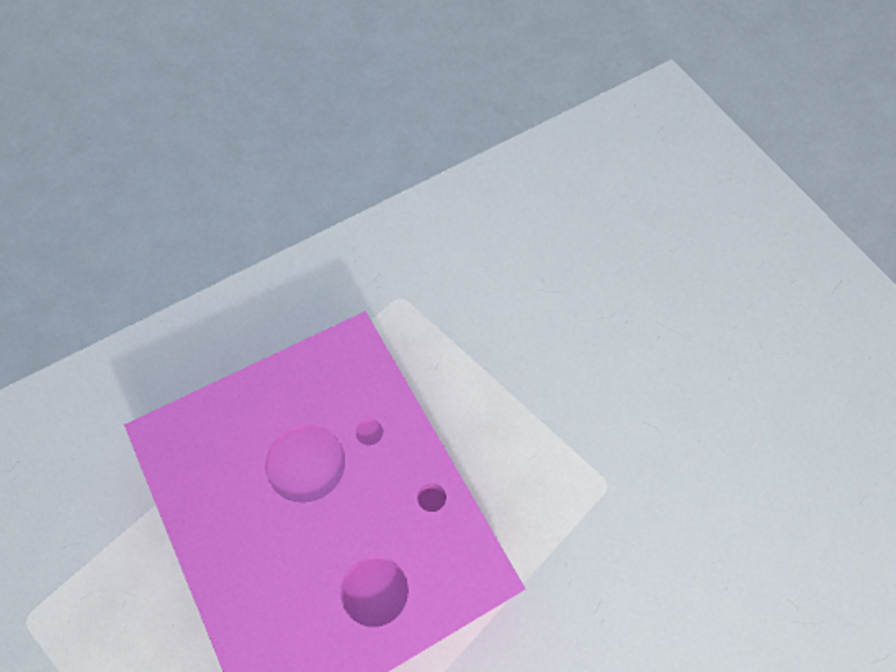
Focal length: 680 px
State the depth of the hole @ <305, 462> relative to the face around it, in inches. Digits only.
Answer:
0.2
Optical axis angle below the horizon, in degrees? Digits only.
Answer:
64
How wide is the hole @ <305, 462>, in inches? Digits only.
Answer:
2.0
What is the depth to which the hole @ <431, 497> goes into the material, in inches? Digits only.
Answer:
0.6
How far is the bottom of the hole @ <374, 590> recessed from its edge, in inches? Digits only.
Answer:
0.6
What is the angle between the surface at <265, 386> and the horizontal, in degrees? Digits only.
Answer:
0
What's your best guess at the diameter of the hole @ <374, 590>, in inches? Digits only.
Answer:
1.6
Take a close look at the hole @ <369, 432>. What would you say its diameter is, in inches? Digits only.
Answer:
0.7
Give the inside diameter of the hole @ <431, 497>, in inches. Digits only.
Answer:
0.7
